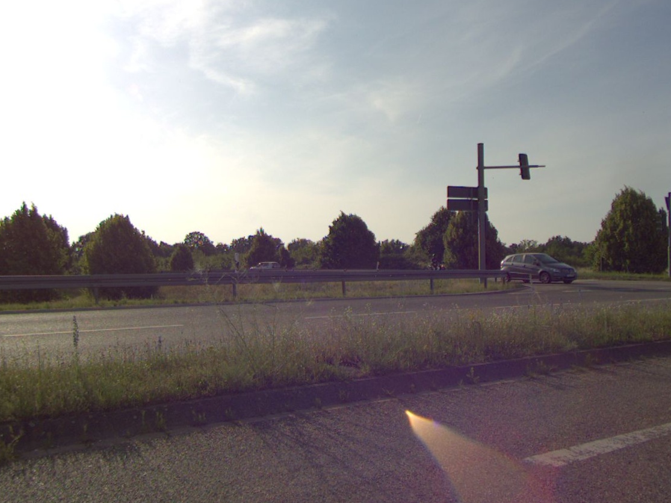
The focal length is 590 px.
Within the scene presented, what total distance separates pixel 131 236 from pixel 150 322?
37.0 meters

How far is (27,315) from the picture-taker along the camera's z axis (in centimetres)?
1100

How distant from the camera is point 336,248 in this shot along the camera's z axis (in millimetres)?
71110

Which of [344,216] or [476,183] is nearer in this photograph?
[476,183]

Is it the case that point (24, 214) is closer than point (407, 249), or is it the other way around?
point (24, 214)

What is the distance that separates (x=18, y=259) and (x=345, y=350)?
26088mm

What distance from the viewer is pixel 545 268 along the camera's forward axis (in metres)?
31.9

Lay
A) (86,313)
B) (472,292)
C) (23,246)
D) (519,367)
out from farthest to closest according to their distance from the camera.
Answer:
1. (23,246)
2. (472,292)
3. (86,313)
4. (519,367)

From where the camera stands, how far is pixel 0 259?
28.5 m

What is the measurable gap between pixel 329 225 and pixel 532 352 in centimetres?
6513

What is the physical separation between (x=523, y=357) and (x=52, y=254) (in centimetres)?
2832

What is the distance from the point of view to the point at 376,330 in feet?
24.9

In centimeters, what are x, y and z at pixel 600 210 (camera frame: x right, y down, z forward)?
(2428, -365, 5722)

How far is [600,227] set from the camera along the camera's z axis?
56419 mm

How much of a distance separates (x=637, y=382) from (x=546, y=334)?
1.62 m

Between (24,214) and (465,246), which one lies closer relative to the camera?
(24,214)

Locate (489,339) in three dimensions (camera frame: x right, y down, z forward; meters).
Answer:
(2.03, 1.12, 8.12)

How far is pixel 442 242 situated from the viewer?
64.7 m

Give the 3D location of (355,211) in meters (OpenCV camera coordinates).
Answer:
(2.44, -4.86, 75.76)

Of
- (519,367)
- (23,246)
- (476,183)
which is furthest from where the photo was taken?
(476,183)

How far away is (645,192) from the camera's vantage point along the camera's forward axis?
55224 millimetres

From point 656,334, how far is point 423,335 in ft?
14.3

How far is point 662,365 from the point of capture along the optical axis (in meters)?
7.98
